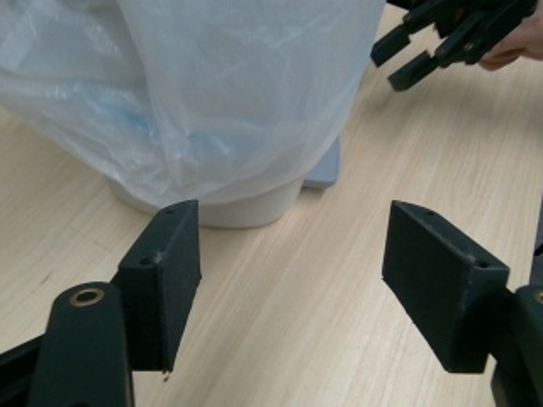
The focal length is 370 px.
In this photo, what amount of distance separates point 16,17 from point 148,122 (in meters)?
0.071

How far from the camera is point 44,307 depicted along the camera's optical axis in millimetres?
270

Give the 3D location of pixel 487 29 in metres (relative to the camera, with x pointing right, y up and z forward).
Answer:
(0.177, 0.143, 0.305)

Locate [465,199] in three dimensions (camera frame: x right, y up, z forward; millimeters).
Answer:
(192, 4, 369)

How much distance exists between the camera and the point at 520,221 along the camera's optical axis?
0.360 m

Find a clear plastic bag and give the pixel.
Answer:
(182,94)

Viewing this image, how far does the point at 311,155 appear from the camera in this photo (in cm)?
24.1

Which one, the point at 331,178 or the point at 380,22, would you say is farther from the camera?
the point at 380,22

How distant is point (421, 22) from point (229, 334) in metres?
0.334

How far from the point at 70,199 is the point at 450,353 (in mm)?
330

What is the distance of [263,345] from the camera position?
27.3 cm

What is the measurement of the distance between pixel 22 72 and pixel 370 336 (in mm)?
279

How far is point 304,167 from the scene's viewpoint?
248mm

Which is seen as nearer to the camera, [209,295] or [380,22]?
[209,295]

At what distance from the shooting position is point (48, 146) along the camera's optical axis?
35.2cm

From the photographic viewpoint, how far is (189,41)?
0.471ft

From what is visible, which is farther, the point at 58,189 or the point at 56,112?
the point at 58,189

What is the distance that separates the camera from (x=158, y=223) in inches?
3.48
